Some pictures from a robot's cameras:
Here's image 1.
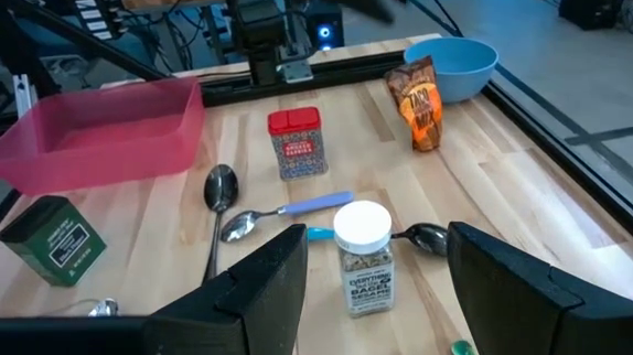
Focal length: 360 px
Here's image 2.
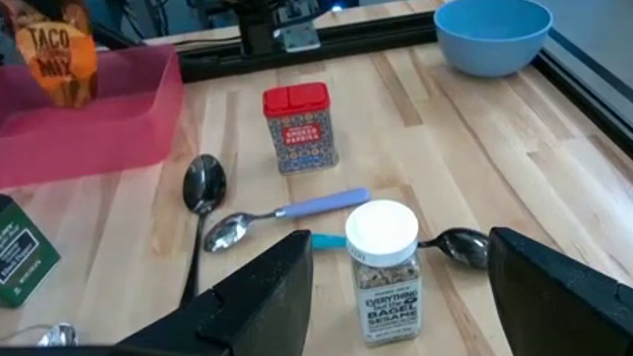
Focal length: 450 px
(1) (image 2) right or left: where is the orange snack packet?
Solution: left
